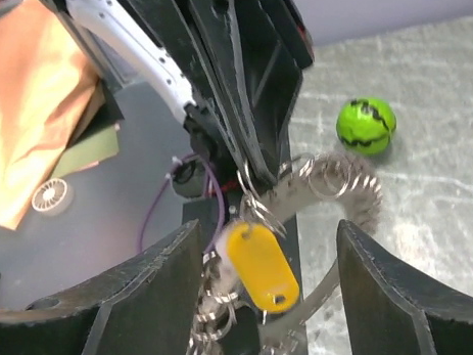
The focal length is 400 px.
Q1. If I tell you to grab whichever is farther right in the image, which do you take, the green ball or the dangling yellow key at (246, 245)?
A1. the green ball

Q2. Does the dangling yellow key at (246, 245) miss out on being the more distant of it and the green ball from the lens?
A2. yes

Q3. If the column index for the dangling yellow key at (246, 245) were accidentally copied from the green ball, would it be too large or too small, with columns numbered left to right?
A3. too large

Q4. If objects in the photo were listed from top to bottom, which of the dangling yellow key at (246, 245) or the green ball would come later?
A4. the dangling yellow key

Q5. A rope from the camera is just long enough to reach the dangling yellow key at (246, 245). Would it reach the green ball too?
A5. no

